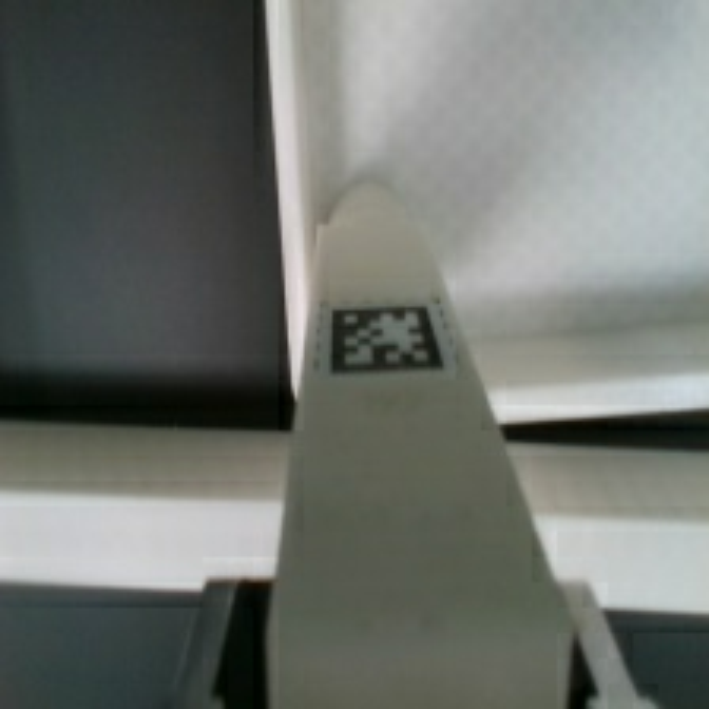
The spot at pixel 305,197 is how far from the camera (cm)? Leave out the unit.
16.4
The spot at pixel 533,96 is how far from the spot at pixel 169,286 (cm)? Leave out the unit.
13.4
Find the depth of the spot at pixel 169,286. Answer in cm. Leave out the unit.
18.6
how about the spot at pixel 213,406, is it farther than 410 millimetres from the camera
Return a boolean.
false
